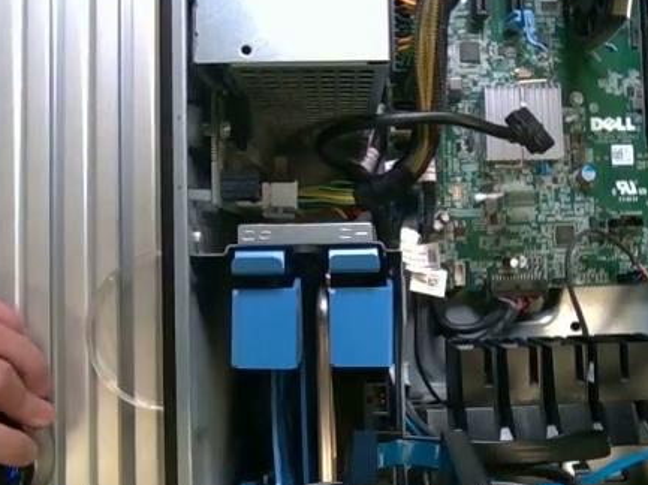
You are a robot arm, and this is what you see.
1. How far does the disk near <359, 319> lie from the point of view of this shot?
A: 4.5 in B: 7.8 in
B: 7.8 in
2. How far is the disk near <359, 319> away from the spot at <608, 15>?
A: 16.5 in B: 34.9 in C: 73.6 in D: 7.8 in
D: 7.8 in
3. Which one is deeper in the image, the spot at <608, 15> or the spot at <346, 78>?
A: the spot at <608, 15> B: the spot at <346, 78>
A: the spot at <608, 15>
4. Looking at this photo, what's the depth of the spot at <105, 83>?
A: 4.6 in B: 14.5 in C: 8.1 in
B: 14.5 in
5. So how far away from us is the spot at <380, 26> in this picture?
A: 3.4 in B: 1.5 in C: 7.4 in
C: 7.4 in
